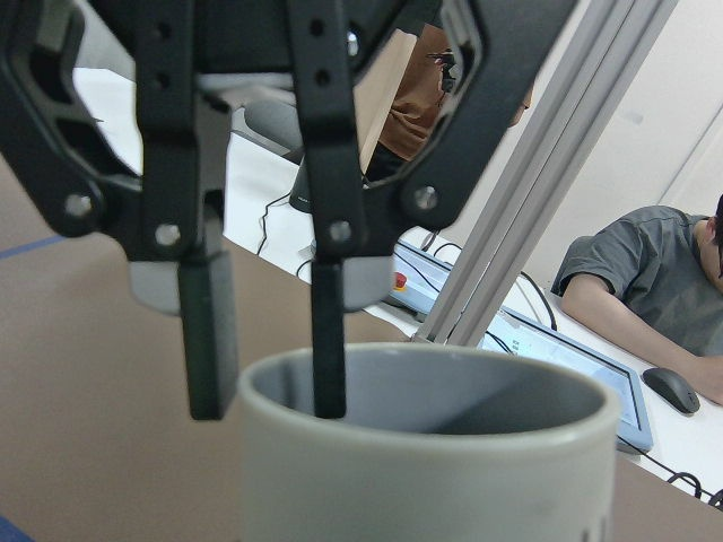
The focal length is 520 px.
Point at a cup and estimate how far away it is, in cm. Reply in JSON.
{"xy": [460, 445], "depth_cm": 9.2}
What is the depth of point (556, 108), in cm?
46.4
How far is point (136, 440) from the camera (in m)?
0.369
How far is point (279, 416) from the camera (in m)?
0.103
